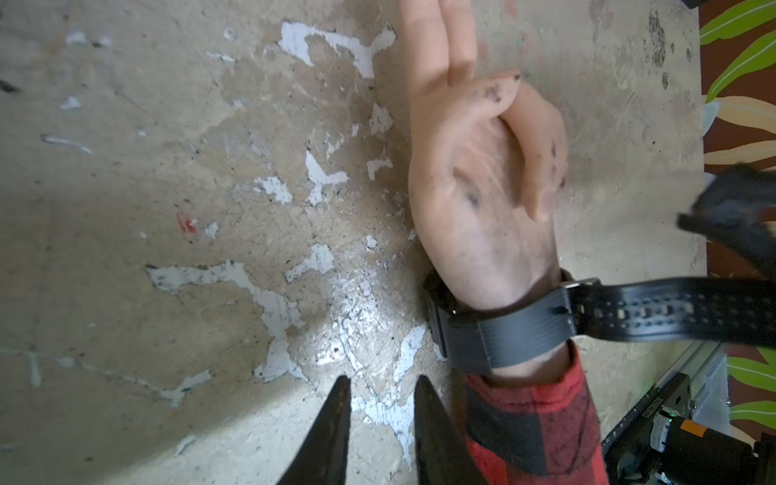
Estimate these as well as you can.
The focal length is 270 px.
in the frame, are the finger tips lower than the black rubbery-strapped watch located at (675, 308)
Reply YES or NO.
YES.
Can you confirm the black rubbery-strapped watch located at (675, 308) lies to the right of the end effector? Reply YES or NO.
YES
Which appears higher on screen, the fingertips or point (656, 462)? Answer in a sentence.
The fingertips are higher in the image.
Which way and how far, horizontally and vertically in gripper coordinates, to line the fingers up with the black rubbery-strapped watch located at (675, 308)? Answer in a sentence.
You'd move 108 mm to the right and 20 mm up.
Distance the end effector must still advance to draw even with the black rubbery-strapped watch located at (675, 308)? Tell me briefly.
17 mm ahead.
